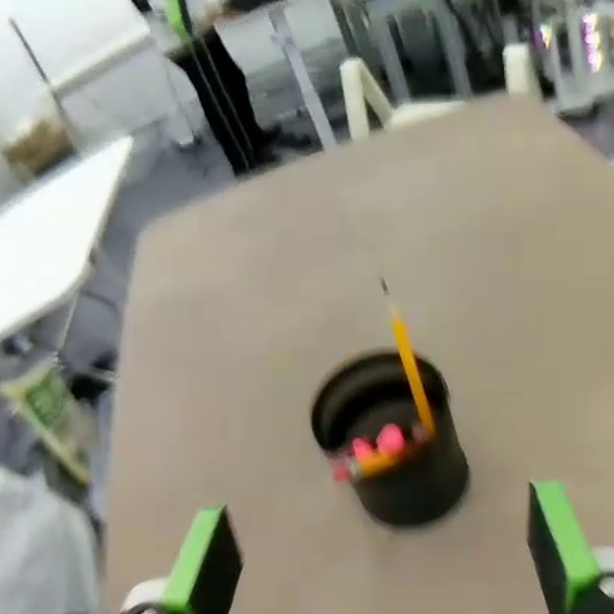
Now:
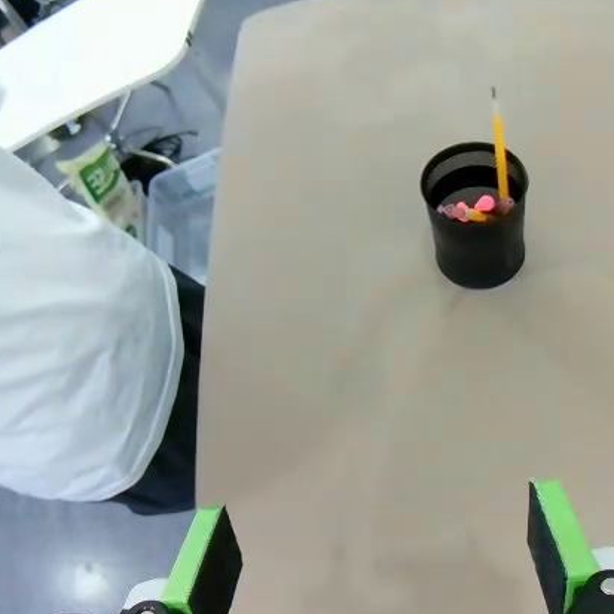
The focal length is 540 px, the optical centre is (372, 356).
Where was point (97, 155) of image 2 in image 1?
[41, 377]
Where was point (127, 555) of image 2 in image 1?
out of view
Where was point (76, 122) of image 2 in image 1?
[29, 339]
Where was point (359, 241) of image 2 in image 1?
[267, 488]
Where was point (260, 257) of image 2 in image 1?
[160, 516]
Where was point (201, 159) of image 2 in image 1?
hidden
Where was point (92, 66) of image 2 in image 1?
[5, 288]
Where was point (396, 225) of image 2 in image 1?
[309, 462]
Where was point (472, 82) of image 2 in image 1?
[384, 266]
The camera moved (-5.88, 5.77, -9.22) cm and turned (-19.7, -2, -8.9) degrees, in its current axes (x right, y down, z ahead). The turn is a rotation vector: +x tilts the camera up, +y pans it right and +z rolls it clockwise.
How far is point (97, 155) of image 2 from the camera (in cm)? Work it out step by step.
In image 1: (41, 377)
Lens distortion: too large to triangulate
Depth by eye ≈ 156.1 cm
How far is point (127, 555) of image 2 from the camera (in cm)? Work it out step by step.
In image 1: out of view, so can't triangulate
Depth by eye ≈ 144.1 cm
